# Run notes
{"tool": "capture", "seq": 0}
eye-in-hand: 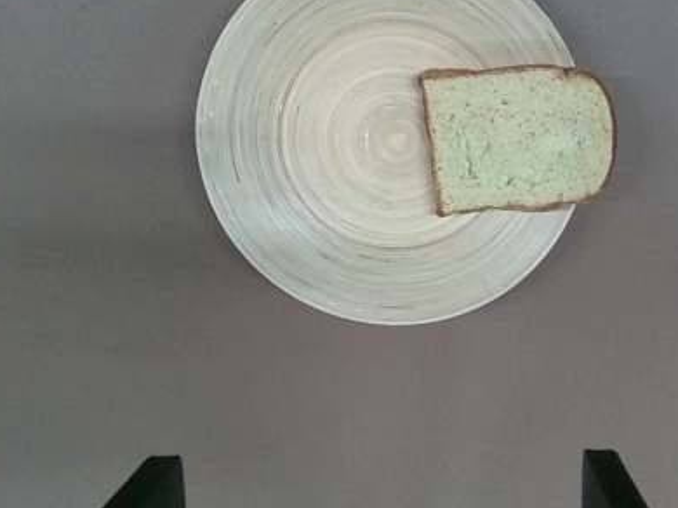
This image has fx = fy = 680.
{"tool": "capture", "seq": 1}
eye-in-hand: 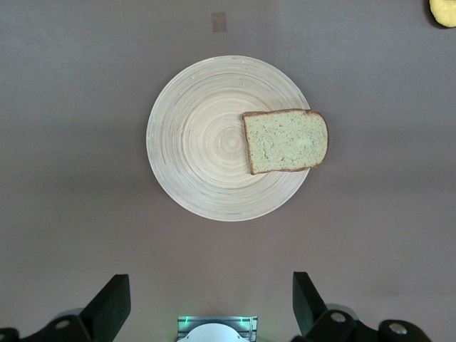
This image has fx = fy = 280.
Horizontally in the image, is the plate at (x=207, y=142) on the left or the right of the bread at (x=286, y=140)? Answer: Left.
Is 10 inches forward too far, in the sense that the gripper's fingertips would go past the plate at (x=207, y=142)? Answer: No.
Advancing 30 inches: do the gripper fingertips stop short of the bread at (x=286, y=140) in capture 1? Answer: No.
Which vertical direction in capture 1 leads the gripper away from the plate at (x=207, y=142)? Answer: Down.
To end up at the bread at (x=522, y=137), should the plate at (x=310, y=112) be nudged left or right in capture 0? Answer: Right.
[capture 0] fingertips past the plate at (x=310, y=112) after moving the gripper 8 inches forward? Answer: No.
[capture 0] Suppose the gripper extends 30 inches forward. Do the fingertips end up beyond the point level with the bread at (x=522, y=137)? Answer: Yes.
